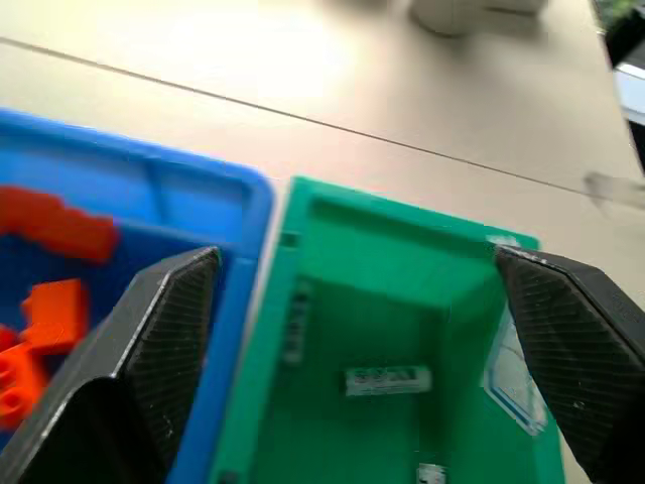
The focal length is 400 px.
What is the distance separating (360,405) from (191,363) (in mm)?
162

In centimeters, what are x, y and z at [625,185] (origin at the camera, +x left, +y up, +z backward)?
(-30.0, 5.5, -38.4)

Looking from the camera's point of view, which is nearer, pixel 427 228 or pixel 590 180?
pixel 427 228

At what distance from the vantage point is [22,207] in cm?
20.6

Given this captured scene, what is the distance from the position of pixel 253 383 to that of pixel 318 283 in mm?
105

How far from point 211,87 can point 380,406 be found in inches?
10.73

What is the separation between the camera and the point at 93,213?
21.8cm

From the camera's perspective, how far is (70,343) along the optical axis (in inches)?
7.16

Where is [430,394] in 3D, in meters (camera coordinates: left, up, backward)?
(-0.065, -0.088, -0.228)

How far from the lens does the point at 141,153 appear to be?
0.181 m

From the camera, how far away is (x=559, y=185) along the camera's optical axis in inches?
14.15

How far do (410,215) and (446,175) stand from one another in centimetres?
17.3

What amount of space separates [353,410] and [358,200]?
116mm

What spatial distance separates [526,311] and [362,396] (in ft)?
0.493

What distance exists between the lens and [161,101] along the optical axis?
0.308 metres

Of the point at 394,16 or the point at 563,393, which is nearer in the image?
the point at 563,393

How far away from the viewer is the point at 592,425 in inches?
2.52

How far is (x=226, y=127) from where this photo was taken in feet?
1.010

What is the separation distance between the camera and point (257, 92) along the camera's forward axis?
0.336m

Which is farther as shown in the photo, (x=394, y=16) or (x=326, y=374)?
(x=394, y=16)

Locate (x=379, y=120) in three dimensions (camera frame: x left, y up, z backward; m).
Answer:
(-0.055, 0.107, -0.352)

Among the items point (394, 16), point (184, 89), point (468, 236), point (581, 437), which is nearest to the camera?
point (581, 437)

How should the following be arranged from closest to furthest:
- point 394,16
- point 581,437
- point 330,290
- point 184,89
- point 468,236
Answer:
1. point 581,437
2. point 468,236
3. point 330,290
4. point 184,89
5. point 394,16
